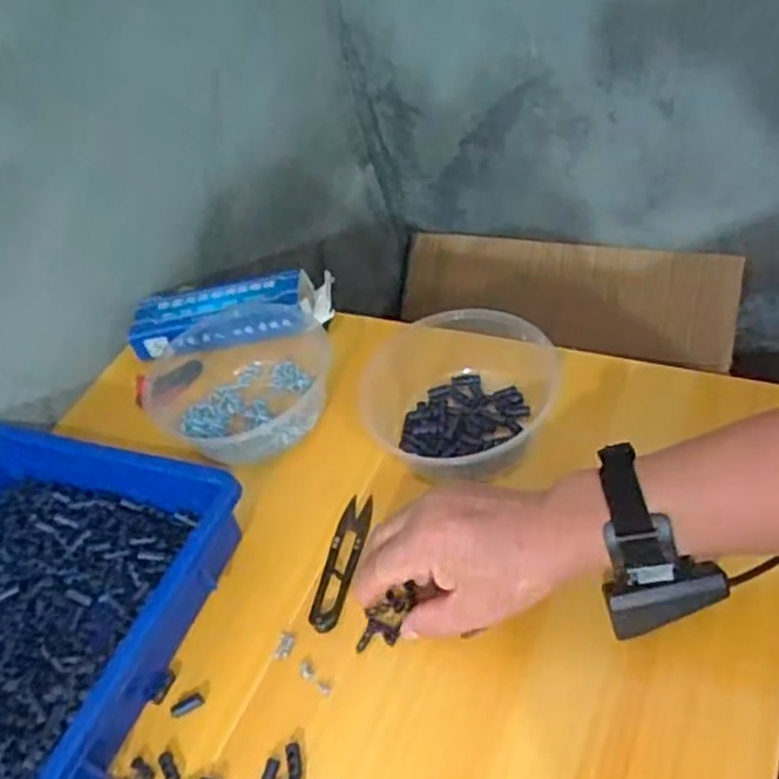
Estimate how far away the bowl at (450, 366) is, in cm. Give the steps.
Edge pixels: (359, 390), (558, 390)
Real size ≈ 14.7 cm
Apparent size = 558 - 359 = 199 px
Focal length ≈ 780 px
Distance = focal length · real size / apparent size = 780 · 14.7 / 199 = 57.6 cm
